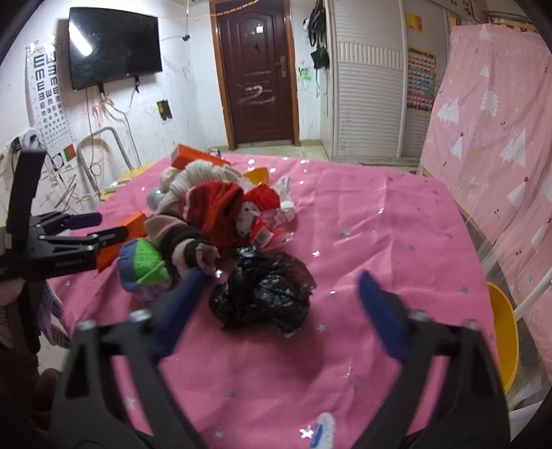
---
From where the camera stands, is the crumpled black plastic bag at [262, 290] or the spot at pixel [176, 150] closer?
The crumpled black plastic bag at [262, 290], I think.
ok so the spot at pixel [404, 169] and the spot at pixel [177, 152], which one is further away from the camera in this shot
The spot at pixel [404, 169], I'd say.
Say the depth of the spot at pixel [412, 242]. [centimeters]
Depth: 18.3 cm.
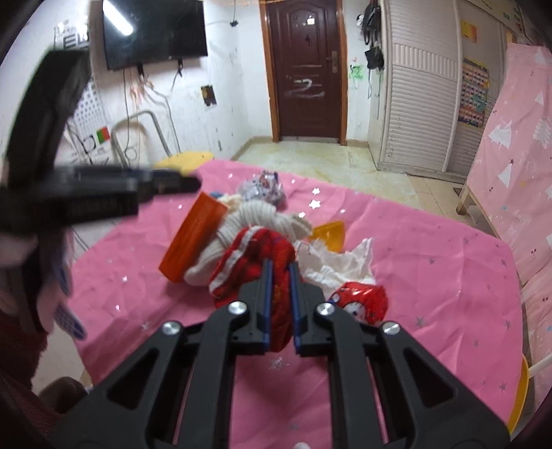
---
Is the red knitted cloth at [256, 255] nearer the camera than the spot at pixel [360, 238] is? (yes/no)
Yes
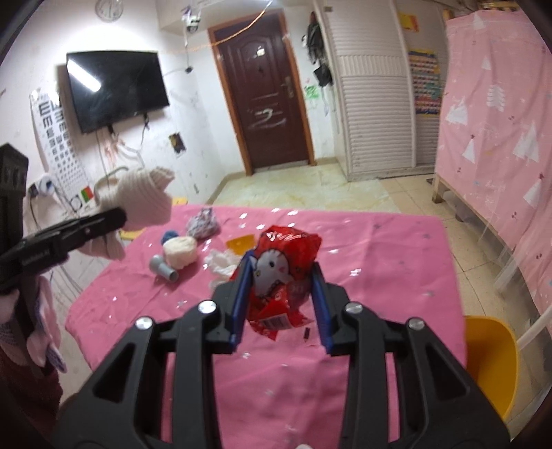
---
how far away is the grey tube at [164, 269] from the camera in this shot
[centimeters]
It's about 26.5 cm away.
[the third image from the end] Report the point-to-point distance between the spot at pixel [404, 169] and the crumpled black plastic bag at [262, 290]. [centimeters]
Roughly 224.9 cm.
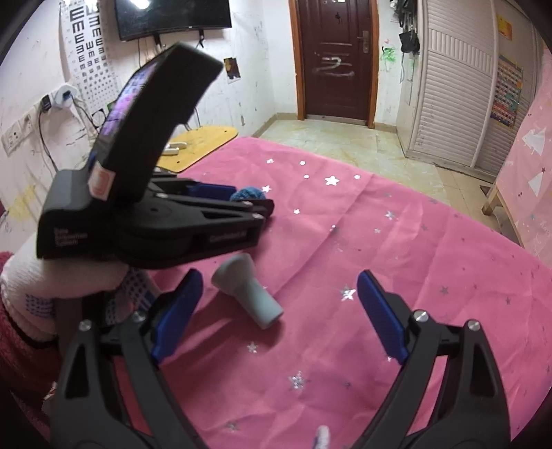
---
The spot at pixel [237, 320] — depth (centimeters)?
Around 13.2 cm.
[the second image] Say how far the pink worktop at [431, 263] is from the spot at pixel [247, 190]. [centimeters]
The distance is about 24.4 cm.
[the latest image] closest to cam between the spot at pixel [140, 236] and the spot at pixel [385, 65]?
The spot at pixel [140, 236] is nearer.
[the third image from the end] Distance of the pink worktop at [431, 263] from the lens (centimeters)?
About 18.7 cm.
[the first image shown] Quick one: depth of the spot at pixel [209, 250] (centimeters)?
About 13.7 cm.
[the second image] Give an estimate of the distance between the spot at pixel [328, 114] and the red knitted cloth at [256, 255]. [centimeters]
About 245.7 cm apart.
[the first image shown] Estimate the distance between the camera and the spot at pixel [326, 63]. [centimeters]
Around 144.3 cm.
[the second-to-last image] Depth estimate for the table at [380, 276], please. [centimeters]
I'd say 21.1 cm.
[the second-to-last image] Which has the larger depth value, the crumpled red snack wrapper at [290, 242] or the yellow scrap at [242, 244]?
The yellow scrap, by depth.
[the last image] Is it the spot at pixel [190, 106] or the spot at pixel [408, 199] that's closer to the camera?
The spot at pixel [190, 106] sits closer.
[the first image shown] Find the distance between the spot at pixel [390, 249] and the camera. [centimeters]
It's about 17.9 cm away.
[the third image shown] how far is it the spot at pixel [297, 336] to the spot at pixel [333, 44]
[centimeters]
It's about 197.1 cm.
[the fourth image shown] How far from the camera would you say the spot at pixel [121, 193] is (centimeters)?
It's roughly 6.7 cm from the lens.
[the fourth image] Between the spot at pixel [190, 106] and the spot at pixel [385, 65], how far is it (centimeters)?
It's about 235.5 cm.
